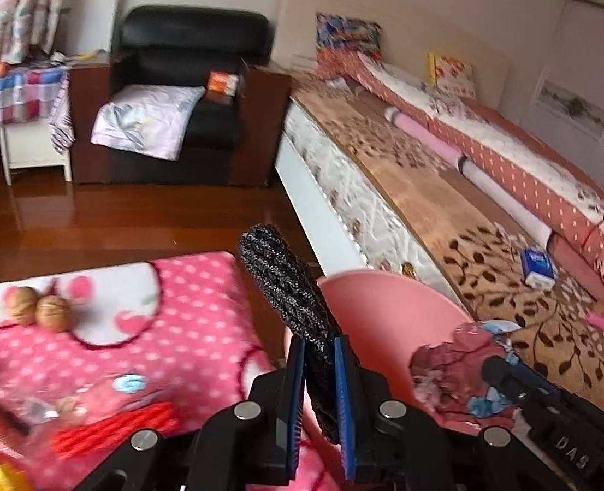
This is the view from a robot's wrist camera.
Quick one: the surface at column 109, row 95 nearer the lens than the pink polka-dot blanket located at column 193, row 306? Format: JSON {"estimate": false}
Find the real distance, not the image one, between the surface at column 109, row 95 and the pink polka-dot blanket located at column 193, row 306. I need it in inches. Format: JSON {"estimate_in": 46.7}
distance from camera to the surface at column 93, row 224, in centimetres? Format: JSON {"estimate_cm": 111.3}
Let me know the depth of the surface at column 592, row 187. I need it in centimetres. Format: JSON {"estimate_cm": 102.4}
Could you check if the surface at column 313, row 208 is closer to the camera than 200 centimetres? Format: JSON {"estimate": true}
